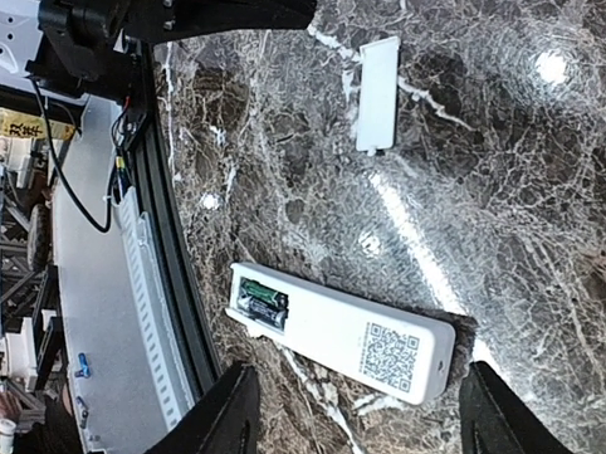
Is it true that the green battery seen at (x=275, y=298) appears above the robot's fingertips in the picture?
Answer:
yes
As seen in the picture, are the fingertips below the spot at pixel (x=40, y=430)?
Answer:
no
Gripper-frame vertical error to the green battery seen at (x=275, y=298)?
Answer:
down 7.8 cm
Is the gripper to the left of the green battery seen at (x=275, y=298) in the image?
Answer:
no
